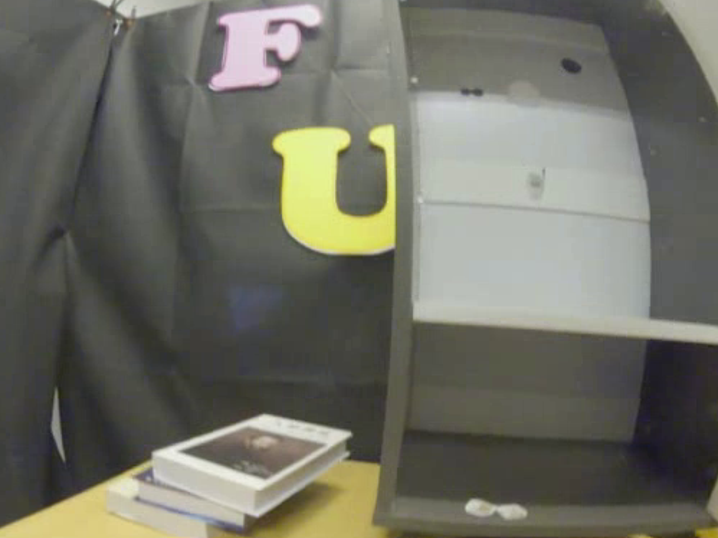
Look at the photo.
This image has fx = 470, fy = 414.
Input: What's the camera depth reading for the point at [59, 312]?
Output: Looks like 100.2 centimetres.
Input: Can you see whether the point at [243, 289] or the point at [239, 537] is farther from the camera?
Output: The point at [243, 289] is the more distant one.
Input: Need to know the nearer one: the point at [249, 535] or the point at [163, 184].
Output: The nearer one is the point at [249, 535].
